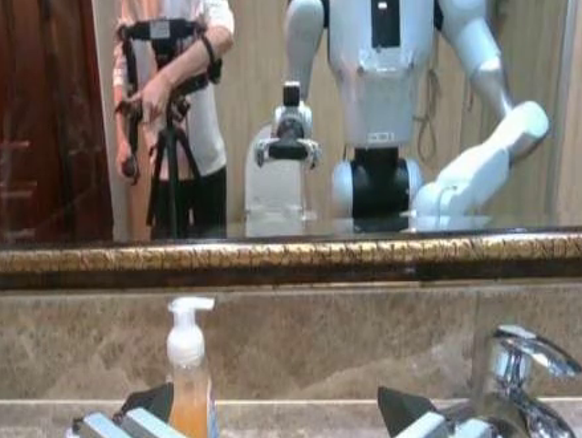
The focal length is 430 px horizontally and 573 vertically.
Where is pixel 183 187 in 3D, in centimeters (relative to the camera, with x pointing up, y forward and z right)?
(8.2, 150.1, -38.2)

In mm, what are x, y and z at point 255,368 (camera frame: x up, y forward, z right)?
(-139, 527, -46)

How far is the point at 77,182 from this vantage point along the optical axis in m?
1.71

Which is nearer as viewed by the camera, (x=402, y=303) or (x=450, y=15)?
(x=402, y=303)

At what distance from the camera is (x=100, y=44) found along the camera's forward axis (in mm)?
1663

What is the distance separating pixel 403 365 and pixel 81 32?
1.62m

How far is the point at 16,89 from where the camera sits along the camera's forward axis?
158.8cm

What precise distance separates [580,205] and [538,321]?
1681mm

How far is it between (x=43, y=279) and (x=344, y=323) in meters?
0.38

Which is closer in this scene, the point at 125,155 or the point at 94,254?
the point at 94,254

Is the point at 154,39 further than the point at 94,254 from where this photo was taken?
Yes

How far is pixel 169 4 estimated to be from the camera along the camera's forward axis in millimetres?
1436

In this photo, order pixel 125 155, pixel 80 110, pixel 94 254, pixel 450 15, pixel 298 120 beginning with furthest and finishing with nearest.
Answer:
1. pixel 80 110
2. pixel 125 155
3. pixel 450 15
4. pixel 298 120
5. pixel 94 254

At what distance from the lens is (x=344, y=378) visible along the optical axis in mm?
528

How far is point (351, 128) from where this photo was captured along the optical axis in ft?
3.60

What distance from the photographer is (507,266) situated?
1.697 ft

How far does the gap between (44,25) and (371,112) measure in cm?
131.0

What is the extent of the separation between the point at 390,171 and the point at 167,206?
802mm

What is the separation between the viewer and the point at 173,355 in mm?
417

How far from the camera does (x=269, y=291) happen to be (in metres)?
0.52

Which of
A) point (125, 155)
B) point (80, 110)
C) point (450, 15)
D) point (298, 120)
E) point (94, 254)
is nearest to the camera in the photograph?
point (94, 254)

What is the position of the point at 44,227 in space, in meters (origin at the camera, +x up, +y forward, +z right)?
(-0.025, 1.688, -1.014)

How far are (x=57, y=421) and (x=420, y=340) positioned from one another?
45.0 cm
